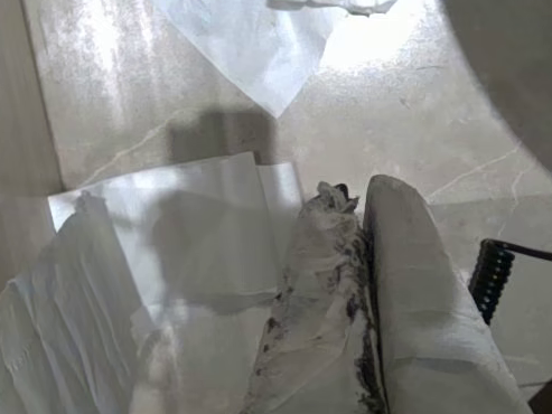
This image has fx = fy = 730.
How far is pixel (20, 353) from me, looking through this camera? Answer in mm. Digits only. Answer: 260
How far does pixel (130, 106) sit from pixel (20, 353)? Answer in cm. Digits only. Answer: 31.6
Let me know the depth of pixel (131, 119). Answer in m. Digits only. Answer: 0.551
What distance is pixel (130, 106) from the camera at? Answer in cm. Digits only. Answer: 54.9
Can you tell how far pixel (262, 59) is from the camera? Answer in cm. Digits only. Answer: 53.9
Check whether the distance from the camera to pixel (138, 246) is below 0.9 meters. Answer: Yep.
